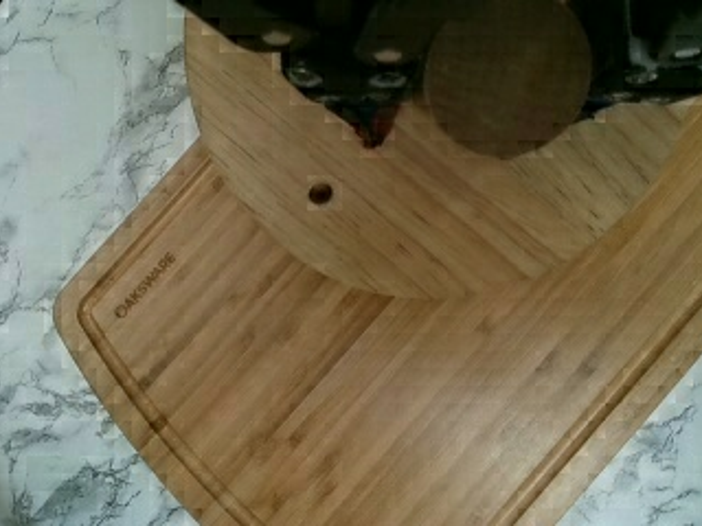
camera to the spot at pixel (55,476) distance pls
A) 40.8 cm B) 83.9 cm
A)
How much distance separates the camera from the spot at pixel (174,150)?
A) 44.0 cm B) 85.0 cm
A)
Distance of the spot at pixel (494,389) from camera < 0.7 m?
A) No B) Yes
B)
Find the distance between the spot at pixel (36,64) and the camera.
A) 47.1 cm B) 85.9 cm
A)
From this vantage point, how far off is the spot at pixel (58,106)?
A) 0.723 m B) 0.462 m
B)
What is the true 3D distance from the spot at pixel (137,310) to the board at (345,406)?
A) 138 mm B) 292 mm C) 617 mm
A)
